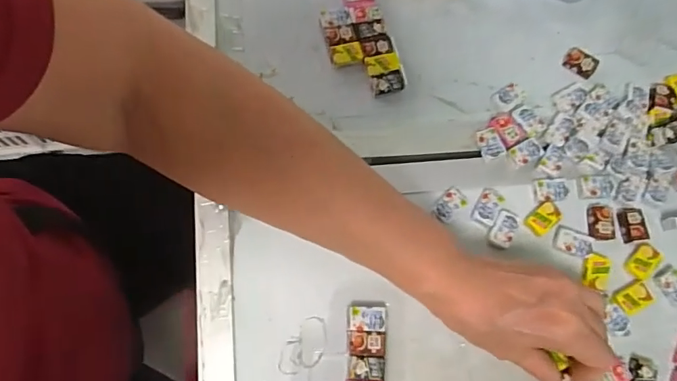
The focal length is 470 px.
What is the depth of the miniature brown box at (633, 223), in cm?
35.9
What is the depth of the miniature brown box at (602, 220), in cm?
35.7
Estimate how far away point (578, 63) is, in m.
0.394
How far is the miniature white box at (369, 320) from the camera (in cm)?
33.3
